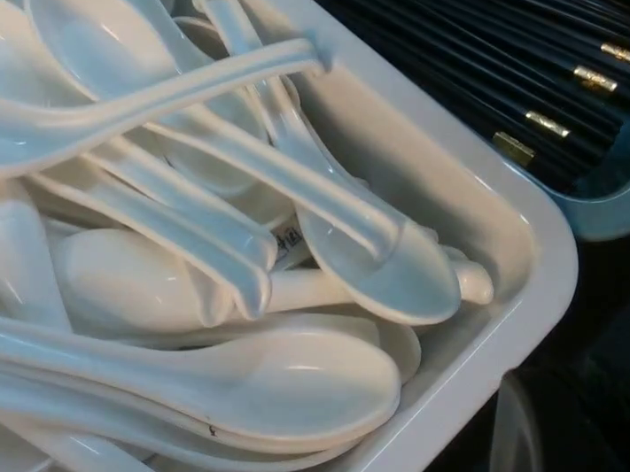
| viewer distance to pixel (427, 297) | 262 mm |
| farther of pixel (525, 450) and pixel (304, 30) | pixel (304, 30) |
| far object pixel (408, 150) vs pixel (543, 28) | pixel (543, 28) |
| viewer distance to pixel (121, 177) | 277 mm |
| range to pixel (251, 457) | 262 mm |
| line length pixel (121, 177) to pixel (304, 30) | 87 mm |
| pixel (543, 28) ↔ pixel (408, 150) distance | 151 mm |
